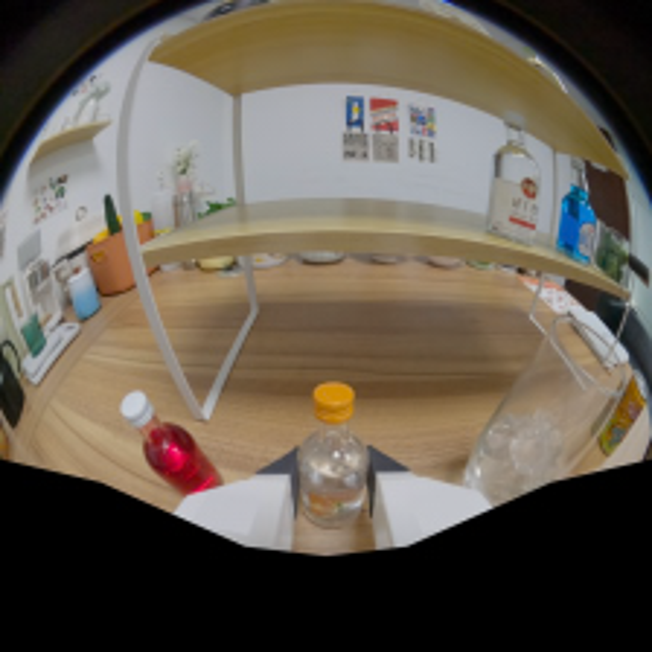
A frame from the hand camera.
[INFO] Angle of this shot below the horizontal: 33 degrees
